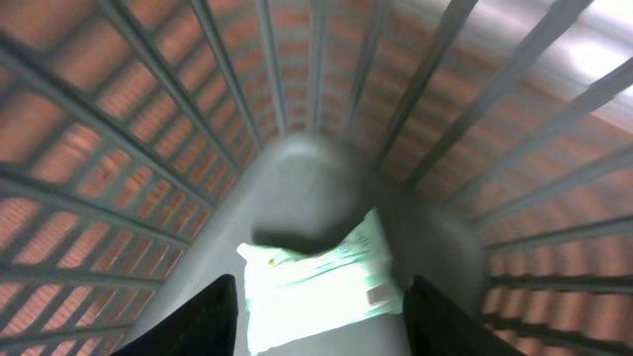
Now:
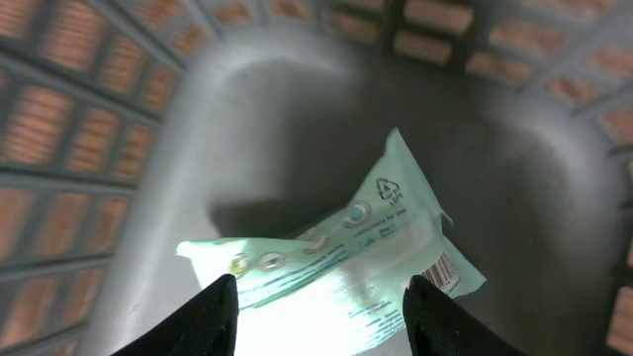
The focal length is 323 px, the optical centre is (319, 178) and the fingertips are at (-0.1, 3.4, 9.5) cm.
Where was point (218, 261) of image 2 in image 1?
[262, 258]
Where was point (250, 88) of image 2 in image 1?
[296, 168]
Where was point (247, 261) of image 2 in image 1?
[278, 261]
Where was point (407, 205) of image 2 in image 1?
[371, 249]
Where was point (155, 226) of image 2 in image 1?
[218, 236]
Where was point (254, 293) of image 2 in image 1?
[280, 279]
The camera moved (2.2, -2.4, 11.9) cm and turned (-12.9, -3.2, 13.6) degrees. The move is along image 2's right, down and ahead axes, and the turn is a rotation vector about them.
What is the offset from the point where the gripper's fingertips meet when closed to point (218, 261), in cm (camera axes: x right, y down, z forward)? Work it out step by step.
Match in image 1: (262, 258)
Lens distortion: small
With the camera's turn undone = (262, 258) rotated by (12.9, 3.2, -13.6) degrees = (293, 193)
Shift in x = 293 - 218 = 75 px
Pixels from centre = 293 - 319 = -26 px
Depth = (focal length * move right - pixels from centre * move ahead) / shift = (323 * 2.2 - (-26) * 11.9) / 75 = (710.6 - (-309.4)) / 75 = 1020 / 75 = 13.6 cm
Right of the camera = (x - centre x) * depth / focal length = (218 - 319) * 13.6 / 323 = -4.3 cm
Down from the camera = (y - centre y) * depth / focal length = (261 - 178) * 13.6 / 323 = 3.5 cm
Offset = (right, down, depth) - fingertips = (-4.3, 3.5, 13.6) - (-0.1, 3.4, 9.5) = (-4.2, 0.1, 4.1) cm
Between the fingers? no
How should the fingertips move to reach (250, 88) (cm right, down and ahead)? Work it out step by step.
Match in image 1: (296, 168)
Lens distortion: small
With the camera's turn undone = (296, 168) rotated by (12.9, 3.2, -13.6) degrees = (303, 98)
Shift in x = 303 - 250 = 53 px
Pixels from centre = 303 - 319 = -16 px
Depth = (focal length * move right - pixels from centre * move ahead) / shift = (323 * 2.2 - (-16) * 11.9) / 53 = (710.6 - (-190.4)) / 53 = 901 / 53 = 17.0 cm
Right of the camera = (x - centre x) * depth / focal length = (250 - 319) * 17.0 / 323 = -3.6 cm
Down from the camera = (y - centre y) * depth / focal length = (88 - 178) * 17.0 / 323 = -4.7 cm
Offset = (right, down, depth) - fingertips = (-3.6, -4.7, 17.0) - (-0.1, 3.4, 9.5) = (-3.5, -8.1, 7.5) cm
Between the fingers? no
